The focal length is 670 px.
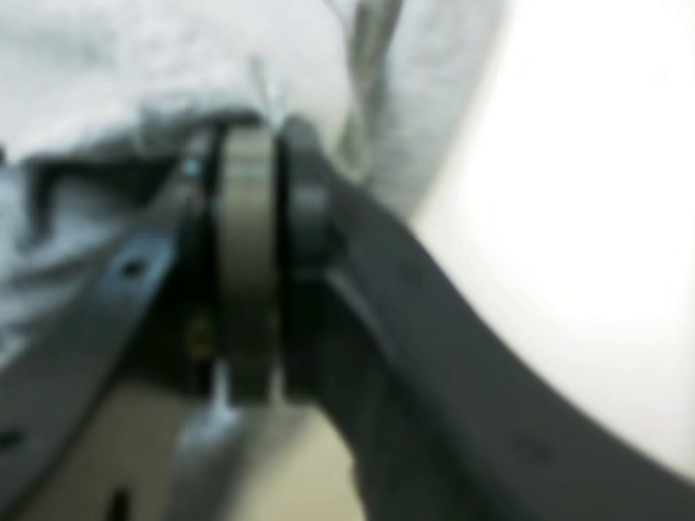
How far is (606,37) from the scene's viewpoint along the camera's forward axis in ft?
0.88

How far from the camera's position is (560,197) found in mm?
250

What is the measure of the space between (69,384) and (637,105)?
9.86 inches

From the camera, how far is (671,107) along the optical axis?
26.2cm

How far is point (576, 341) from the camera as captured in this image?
236 millimetres

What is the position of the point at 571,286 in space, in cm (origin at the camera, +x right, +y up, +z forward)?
(7.6, -0.8, 24.1)

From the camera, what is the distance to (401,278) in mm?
82

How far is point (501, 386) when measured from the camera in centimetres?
6.7

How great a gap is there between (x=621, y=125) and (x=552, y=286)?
69 mm

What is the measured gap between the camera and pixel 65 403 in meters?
0.06

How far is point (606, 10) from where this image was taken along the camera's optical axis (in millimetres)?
272

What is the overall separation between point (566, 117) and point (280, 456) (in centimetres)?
16.1

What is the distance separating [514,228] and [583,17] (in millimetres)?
95

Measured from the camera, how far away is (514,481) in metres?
0.06

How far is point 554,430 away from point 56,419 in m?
0.04

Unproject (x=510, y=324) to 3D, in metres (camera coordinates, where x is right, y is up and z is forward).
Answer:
(0.054, -0.021, 0.237)

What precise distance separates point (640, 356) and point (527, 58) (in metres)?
0.12

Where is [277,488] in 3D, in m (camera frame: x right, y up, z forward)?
(-0.023, -0.072, 0.217)
